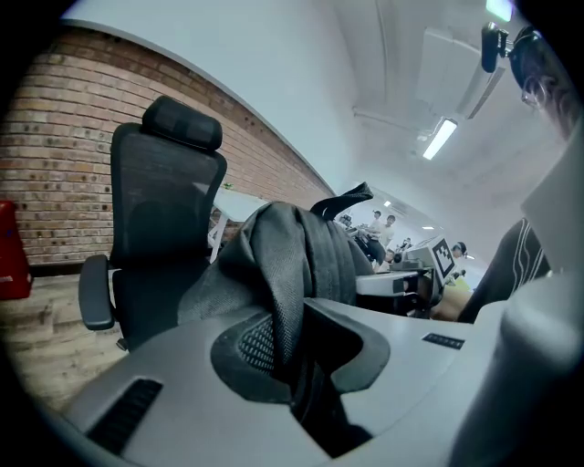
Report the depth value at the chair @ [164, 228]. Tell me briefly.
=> From the lens, the chair @ [164, 228] is about 1.6ft away.
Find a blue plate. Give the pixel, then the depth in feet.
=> I can't find the blue plate in this picture.
